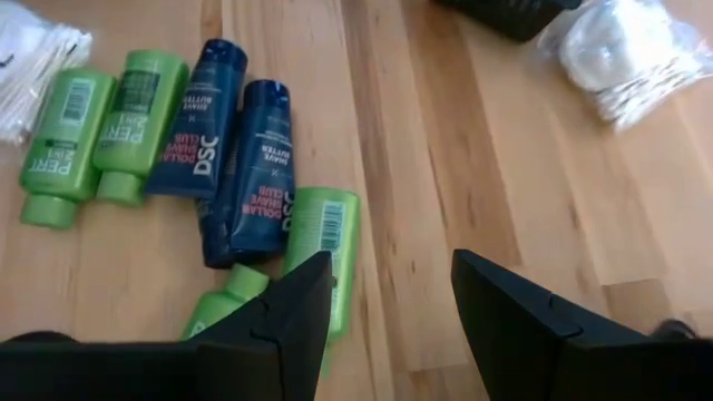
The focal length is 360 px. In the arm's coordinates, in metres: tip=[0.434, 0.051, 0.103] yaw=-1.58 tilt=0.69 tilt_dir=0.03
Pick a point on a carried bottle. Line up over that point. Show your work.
Carried bottle: at (218, 302)
Going straight down, the gripper lands at: (387, 292)
Offset right in the image ≈ -0.088 m
Offset up in the image ≈ -0.008 m
Image right, in the arm's axes = (cos(yaw), sin(yaw)) = (cos(-1.58), sin(-1.58)) = (-0.009, -1.000)
Image up, in the arm's axes = (-sin(yaw), cos(yaw)) = (1.000, -0.009)
Move = offset right · image right + offset up · image up = -0.088 · (-0.009, -1.000) + (-0.008) · (1.000, -0.009) = (-0.007, 0.088) m
Goal = tip + move = (0.434, 0.051) + (-0.007, 0.088) = (0.427, 0.139) m
Length of the move = √((-0.007)² + 0.088²) = 0.088 m
Lined up before moving (within 0.02 m)? 0.088 ≥ 0.02, so no
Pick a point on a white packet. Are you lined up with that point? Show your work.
White packet: at (632, 55)
Going straight down, the gripper lands at: (387, 292)
Offset right in the image ≈ 0.160 m
Offset up in the image ≈ 0.146 m
Image right, in the arm's axes = (cos(yaw), sin(yaw)) = (cos(-1.58), sin(-1.58)) = (-0.009, -1.000)
Image up, in the arm's axes = (-sin(yaw), cos(yaw)) = (1.000, -0.009)
Move = offset right · image right + offset up · image up = 0.160 · (-0.009, -1.000) + 0.146 · (1.000, -0.009) = (0.145, -0.161) m
Goal = tip + move = (0.434, 0.051) + (0.145, -0.161) = (0.579, -0.110) m
Length of the move = √(0.145² + (-0.161)²) = 0.217 m
Lined up (within 0.02 m)? 0.217 ≥ 0.02, so no
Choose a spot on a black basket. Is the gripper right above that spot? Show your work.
Black basket: at (518, 17)
Going straight down, the gripper lands at: (387, 292)
Offset right in the image ≈ 0.087 m
Offset up in the image ≈ 0.173 m
Image right, in the arm's axes = (cos(yaw), sin(yaw)) = (cos(-1.58), sin(-1.58)) = (-0.009, -1.000)
Image up, in the arm's axes = (-sin(yaw), cos(yaw)) = (1.000, -0.009)
Move = offset right · image right + offset up · image up = 0.087 · (-0.009, -1.000) + 0.173 · (1.000, -0.009) = (0.172, -0.089) m
Goal = tip + move = (0.434, 0.051) + (0.172, -0.089) = (0.606, -0.038) m
Length of the move = √(0.172² + (-0.089)²) = 0.194 m
Lined up (within 0.02 m)? 0.194 ≥ 0.02, so no
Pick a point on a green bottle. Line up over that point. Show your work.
Green bottle: at (60, 174)
Going straight down, the gripper lands at: (387, 292)
Offset right in the image ≈ -0.186 m
Offset up in the image ≈ 0.061 m
Image right, in the arm's axes = (cos(yaw), sin(yaw)) = (cos(-1.58), sin(-1.58)) = (-0.009, -1.000)
Image up, in the arm's axes = (-sin(yaw), cos(yaw)) = (1.000, -0.009)
Move = offset right · image right + offset up · image up = -0.186 · (-0.009, -1.000) + 0.061 · (1.000, -0.009) = (0.063, 0.185) m
Goal = tip + move = (0.434, 0.051) + (0.063, 0.185) = (0.497, 0.236) m
Length of the move = √(0.063² + 0.185²) = 0.195 m
Lined up before moving (within 0.02 m)? 0.195 ≥ 0.02, so no
